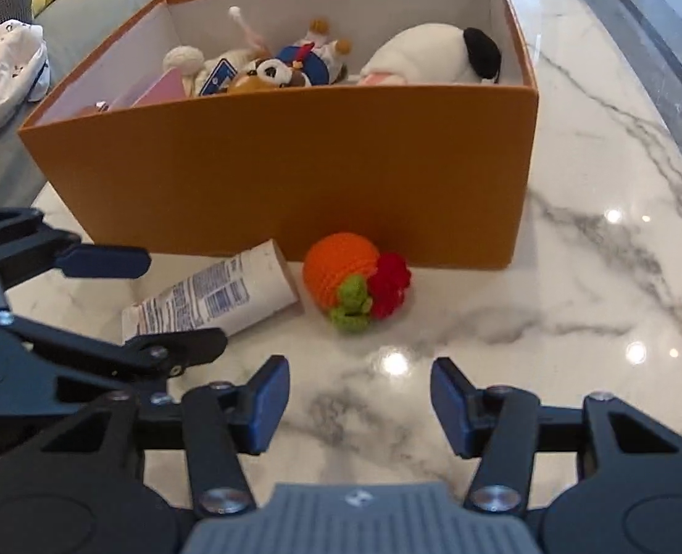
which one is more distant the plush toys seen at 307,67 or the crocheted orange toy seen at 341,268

the plush toys

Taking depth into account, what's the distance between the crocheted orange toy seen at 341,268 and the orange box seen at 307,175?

4.9 cm

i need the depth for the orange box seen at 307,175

22.5 cm

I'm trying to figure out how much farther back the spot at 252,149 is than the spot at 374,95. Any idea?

3.6 cm

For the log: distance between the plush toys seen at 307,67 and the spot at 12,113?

72.1 cm

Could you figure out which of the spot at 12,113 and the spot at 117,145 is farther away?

the spot at 12,113

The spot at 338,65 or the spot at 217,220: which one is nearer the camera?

the spot at 217,220

